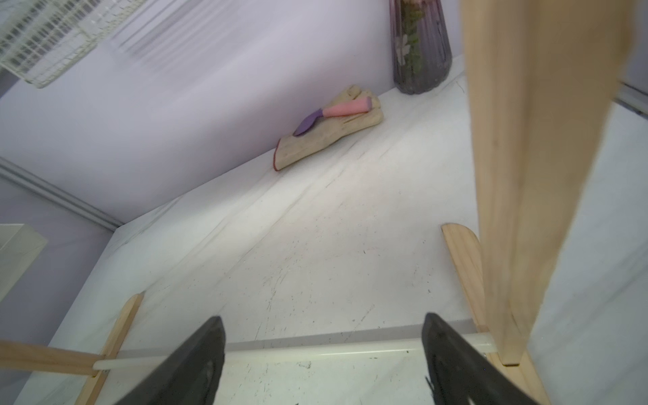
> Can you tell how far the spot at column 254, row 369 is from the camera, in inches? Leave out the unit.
11.0
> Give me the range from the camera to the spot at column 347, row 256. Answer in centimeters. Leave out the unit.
31.0
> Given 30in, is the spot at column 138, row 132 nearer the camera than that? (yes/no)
yes
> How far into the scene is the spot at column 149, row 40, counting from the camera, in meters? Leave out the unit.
0.414
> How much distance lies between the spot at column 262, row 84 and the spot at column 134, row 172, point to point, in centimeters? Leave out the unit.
44.3
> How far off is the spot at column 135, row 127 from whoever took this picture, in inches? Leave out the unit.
21.0
